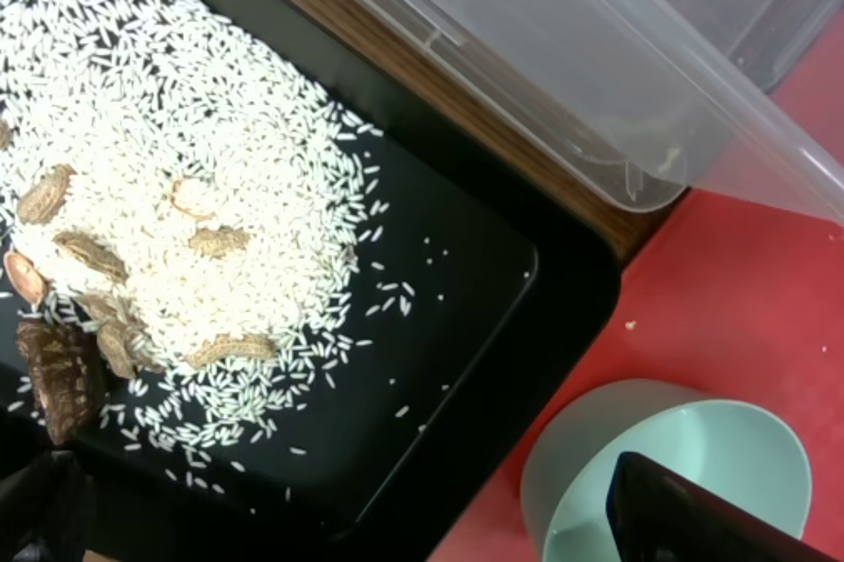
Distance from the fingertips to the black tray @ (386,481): 6.2 inches.
